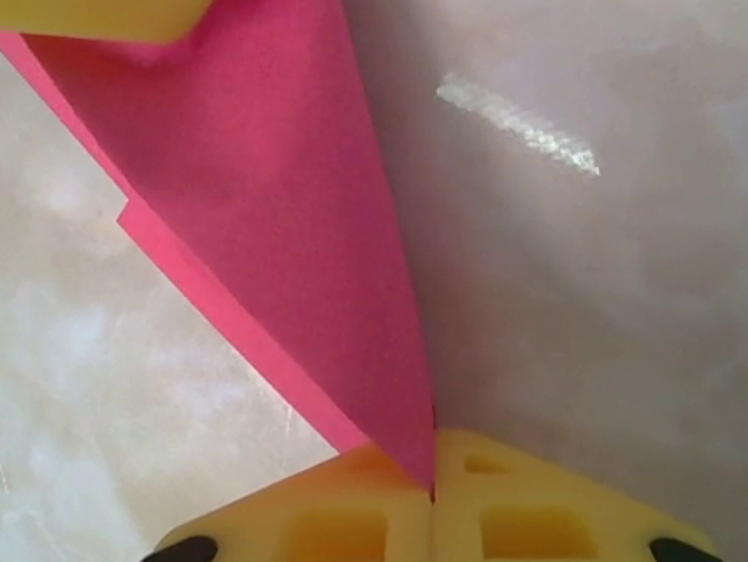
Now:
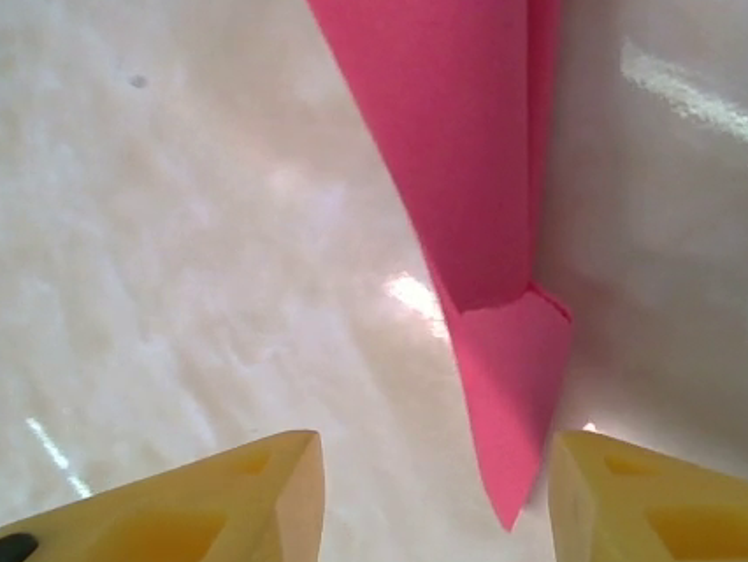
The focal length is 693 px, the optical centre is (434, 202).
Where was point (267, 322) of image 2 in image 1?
[15, 477]
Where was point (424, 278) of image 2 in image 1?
[201, 422]
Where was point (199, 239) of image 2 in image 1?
out of view
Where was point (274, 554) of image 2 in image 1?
on the gripper
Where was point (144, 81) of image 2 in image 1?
out of view
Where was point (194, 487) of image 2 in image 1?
on the gripper
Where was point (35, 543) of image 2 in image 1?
on the gripper
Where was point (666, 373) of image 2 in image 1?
hidden
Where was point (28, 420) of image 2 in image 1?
out of view
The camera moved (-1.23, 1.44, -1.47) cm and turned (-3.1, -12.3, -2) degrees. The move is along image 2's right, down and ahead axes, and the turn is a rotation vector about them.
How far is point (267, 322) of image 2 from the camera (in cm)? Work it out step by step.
Match in image 1: (15, 477)
Lens distortion: small
With the camera's turn undone = (15, 477) rotated by (3.1, 12.3, 2) degrees = (195, 400)
Shift in y = 400 − 322 = 78 px
Pixels from centre = 400 − 202 = 198 px
Depth = (focal length × move down − pixels from centre × move ahead) ÷ shift = (693 × 1.44 − 198 × (-1.47)) ÷ 78 = (997.92 − (-291.06)) ÷ 78 = 1288.98 ÷ 78 = 16.5 cm
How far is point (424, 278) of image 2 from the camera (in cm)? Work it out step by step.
Match in image 1: (201, 422)
Lens distortion: small
With the camera's turn undone = (201, 422) rotated by (3.1, 12.3, 2) degrees = (354, 367)
Shift in y = 367 − 278 = 89 px
Pixels from centre = 367 − 202 = 165 px
Depth = (focal length × move down − pixels from centre × move ahead) ÷ shift = (693 × 1.44 − 165 × (-1.47)) ÷ 89 = (997.92 − (-242.55)) ÷ 89 = 1240.47 ÷ 89 = 13.9 cm
